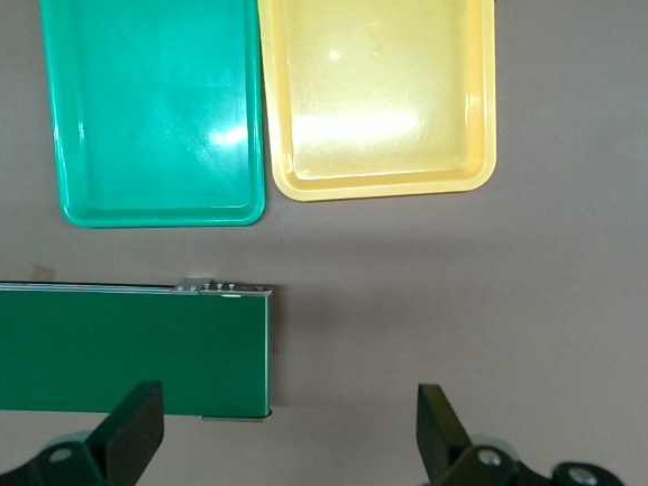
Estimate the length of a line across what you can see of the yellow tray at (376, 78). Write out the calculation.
Real size ≈ 26.5 cm
Opposite edges: (265, 83), (494, 81)
Apparent size = √((494 - 265)² + (83 - 81)²) = 229 px
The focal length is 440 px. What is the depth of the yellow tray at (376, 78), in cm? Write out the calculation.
Distance from the camera = focal length · real size / apparent size = 440 · 26.5 / 229 = 50.9 cm
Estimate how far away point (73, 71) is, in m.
0.527
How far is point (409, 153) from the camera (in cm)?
53.5
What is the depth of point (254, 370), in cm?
51.0
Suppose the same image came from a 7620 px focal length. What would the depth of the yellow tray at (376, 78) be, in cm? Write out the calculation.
Distance from the camera = focal length · real size / apparent size = 7620 · 26.5 / 229 = 881.8 cm
